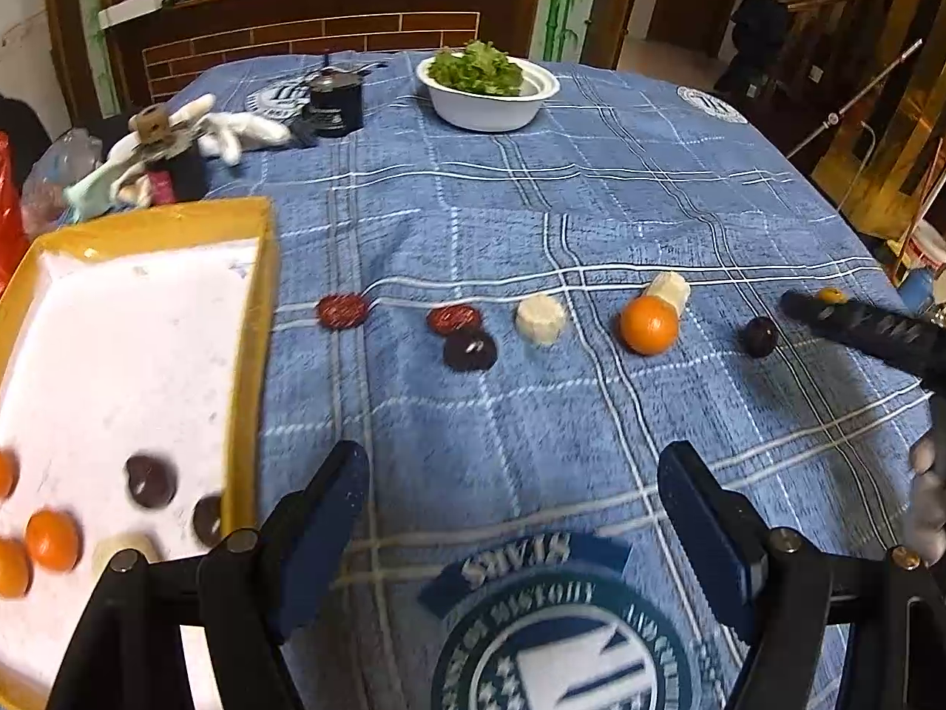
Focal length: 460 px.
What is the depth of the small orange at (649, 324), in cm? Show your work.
Real span ≈ 3.6 cm
Edge pixels: (649, 295), (649, 355)
Span in the image = 355 − 295 = 60 px
Depth = focal length × real span / span in the image = 460 × 3.6 / 60 = 27.6 cm
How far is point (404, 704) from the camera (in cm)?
12.7
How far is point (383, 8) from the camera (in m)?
0.904
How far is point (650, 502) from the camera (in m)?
0.216
